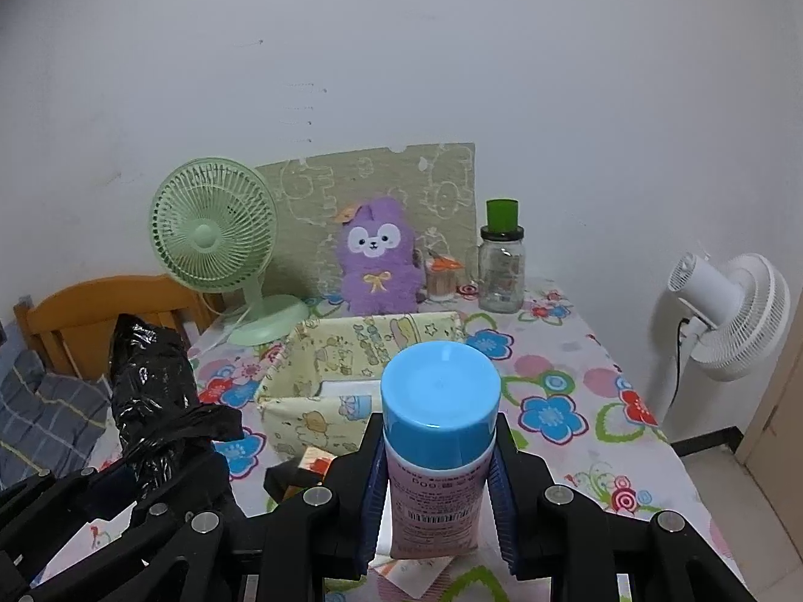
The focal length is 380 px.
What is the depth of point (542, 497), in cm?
7.3
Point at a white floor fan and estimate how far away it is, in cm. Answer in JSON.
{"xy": [738, 304], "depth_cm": 57.5}
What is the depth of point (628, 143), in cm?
62.3
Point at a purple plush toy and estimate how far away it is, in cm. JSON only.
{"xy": [380, 277], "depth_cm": 60.8}
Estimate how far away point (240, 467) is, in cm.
35.6
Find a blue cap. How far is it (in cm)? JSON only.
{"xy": [441, 389], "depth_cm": 8.1}
